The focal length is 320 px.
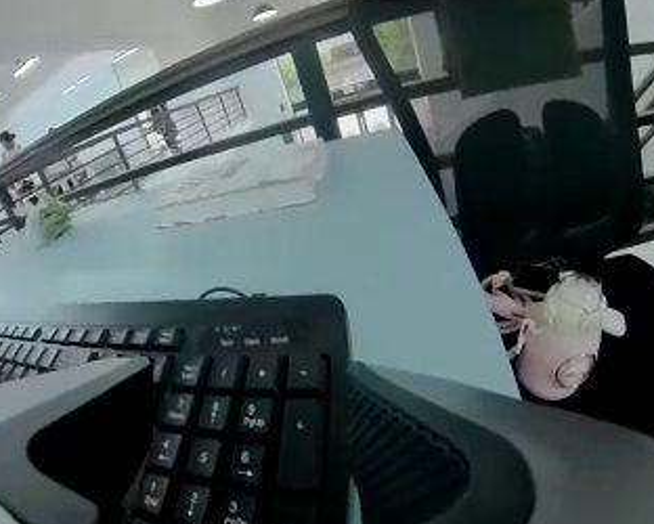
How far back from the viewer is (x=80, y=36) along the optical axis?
2.506m

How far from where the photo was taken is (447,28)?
0.453 meters

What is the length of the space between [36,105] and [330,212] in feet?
20.604

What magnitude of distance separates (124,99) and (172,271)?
0.648m

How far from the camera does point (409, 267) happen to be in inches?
9.43

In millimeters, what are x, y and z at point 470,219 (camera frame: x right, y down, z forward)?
(262, -71, 572)

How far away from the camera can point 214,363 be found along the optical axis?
145 millimetres

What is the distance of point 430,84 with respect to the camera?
1.627ft

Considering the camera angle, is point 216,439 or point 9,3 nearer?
point 216,439

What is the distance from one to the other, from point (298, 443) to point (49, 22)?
4501 mm

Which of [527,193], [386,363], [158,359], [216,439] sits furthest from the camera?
[527,193]

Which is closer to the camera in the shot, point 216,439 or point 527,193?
point 216,439

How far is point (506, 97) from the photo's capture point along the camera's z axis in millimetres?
491

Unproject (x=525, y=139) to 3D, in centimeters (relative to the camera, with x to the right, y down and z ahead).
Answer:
(34.7, -19.2, 49.5)

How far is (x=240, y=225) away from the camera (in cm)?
37.2

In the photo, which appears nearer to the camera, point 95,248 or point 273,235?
point 273,235

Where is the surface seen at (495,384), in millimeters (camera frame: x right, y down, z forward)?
(83, 60, 151)

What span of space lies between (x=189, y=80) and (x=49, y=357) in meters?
0.699

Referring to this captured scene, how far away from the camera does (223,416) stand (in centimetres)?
12.4

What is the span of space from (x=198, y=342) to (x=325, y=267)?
13.2 cm

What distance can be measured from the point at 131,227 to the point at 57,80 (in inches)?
231.17

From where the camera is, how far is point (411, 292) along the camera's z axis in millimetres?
218

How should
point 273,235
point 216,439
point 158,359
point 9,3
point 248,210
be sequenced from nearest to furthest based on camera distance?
point 216,439 < point 158,359 < point 273,235 < point 248,210 < point 9,3
